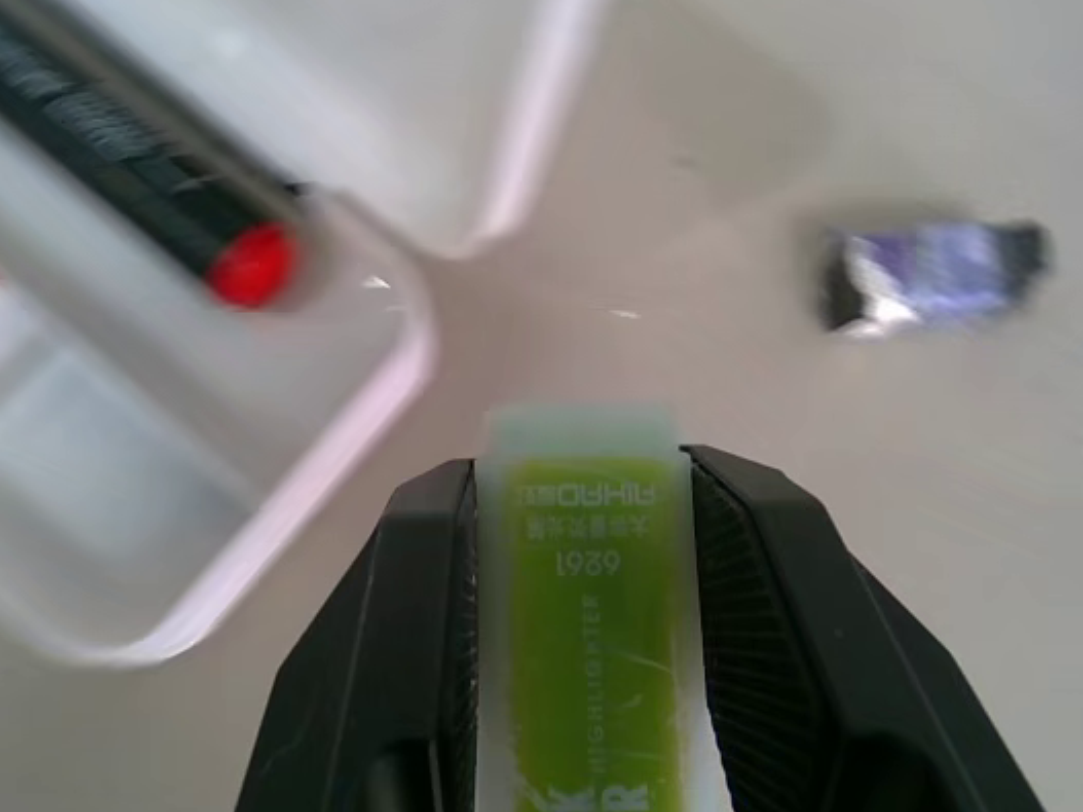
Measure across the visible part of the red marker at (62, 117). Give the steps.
Physical size ≈ 1.6 cm
Edge pixels: (40, 147), (93, 79)
Apparent size = √((93 − 40)² + (147 − 79)²) = 86 px
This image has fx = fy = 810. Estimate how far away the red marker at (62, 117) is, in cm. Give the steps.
Depth = focal length × physical size / apparent size = 810 × 1.6 / 86 = 15.1 cm
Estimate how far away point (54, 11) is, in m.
0.156
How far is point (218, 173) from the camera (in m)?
0.143
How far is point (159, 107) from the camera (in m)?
0.150
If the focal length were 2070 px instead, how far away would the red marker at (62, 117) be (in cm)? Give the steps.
Depth = focal length × physical size / apparent size = 2070 × 1.6 / 86 = 38.5 cm
